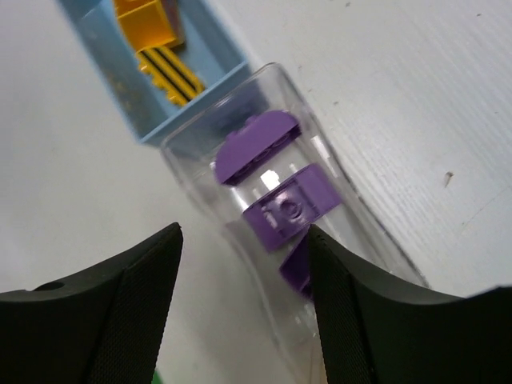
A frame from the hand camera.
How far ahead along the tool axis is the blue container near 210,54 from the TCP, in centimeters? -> Approximately 15.1 cm.
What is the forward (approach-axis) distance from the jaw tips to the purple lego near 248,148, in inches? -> Roughly 2.6 in.
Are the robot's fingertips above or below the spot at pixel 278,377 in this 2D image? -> In the 2D image, the robot's fingertips are above the spot at pixel 278,377.
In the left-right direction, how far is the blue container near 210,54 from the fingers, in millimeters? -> From here, 29 mm left.
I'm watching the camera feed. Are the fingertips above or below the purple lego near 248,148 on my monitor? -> The fingertips appear below the purple lego near 248,148 in the shot.
